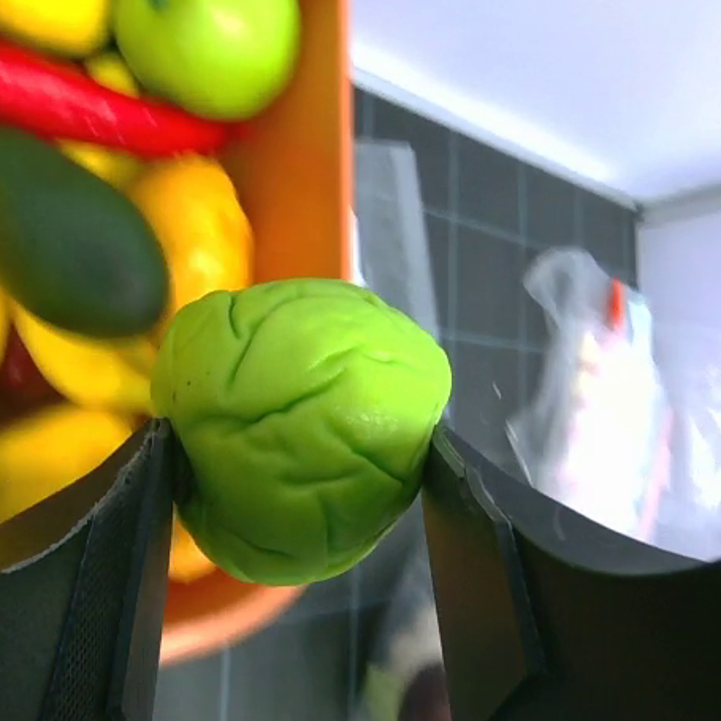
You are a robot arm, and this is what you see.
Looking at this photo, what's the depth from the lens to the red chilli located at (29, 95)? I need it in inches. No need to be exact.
9 inches

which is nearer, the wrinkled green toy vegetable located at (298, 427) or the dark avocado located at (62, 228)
The wrinkled green toy vegetable

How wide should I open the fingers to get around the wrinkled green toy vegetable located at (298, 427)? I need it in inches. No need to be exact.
2 inches

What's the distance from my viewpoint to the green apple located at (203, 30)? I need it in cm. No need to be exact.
25 centimetres

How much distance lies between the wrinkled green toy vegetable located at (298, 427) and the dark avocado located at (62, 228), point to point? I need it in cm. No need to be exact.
15 centimetres

